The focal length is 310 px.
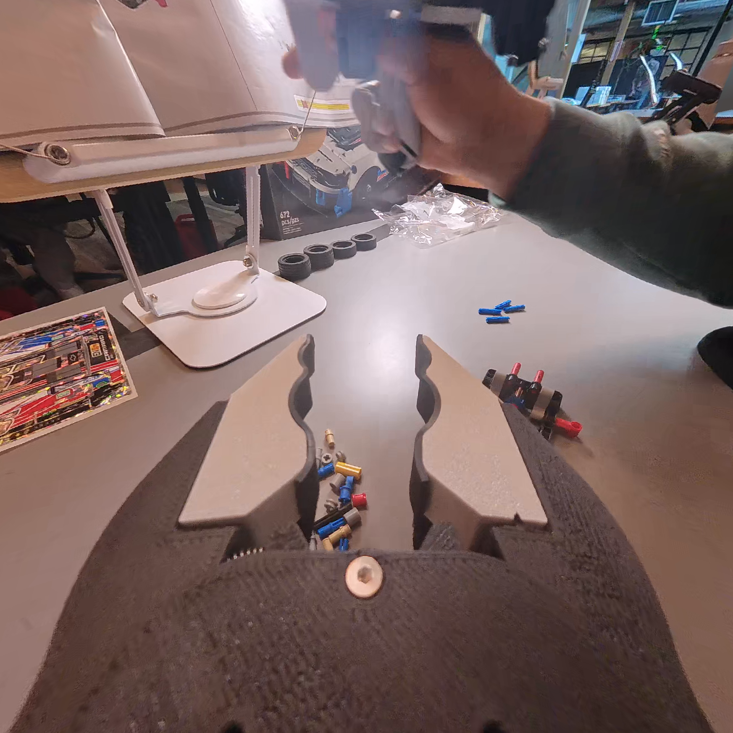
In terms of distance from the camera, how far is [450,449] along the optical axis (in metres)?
0.078

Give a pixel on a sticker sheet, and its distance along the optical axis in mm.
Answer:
(59, 373), 283 mm

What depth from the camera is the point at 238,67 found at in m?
0.254

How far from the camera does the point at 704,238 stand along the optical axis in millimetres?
218

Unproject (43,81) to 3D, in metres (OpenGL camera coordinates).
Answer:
(-0.194, 0.171, -0.184)

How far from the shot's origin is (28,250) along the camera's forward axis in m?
1.551

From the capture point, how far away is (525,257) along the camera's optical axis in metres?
0.463

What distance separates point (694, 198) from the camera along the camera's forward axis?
0.208m

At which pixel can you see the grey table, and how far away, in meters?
(397, 301), 0.371 meters

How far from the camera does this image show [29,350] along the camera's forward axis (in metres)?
0.312

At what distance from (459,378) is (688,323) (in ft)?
1.235

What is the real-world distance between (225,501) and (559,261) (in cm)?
52.6

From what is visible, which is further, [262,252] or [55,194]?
[262,252]

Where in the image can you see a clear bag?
(436, 218)

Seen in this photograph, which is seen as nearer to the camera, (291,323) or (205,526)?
(205,526)

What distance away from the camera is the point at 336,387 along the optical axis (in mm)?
262

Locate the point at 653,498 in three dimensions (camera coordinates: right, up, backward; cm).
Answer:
(17.0, -7.8, -18.2)

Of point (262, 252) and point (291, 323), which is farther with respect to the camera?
point (262, 252)

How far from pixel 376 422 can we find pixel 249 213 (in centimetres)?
30.4

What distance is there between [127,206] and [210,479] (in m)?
1.683
